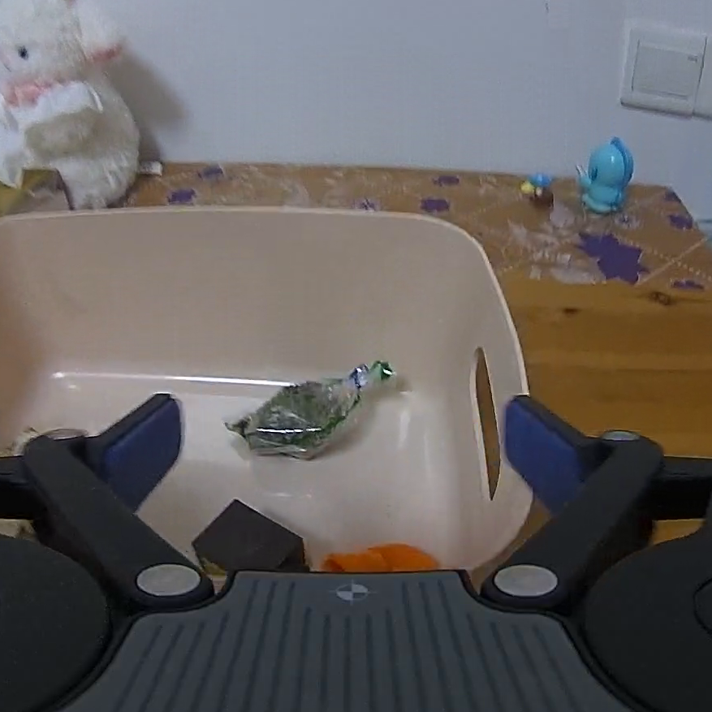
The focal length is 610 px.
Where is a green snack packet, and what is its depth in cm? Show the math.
Location: (306, 413)
Edges: (254, 451), (385, 363)
Apparent span = √((385 - 254)² + (451 - 363)²) = 158 px
True span ≈ 8.8 cm
Depth = focal length × true span / apparent span = 610 × 8.8 / 158 = 34.0 cm
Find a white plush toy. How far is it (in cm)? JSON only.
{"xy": [62, 101], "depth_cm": 51.0}
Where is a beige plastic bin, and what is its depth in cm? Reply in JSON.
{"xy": [208, 247], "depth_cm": 32.9}
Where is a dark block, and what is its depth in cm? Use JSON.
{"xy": [243, 538], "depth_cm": 24.9}
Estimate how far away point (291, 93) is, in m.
0.616
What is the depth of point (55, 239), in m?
0.329
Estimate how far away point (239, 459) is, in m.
0.325
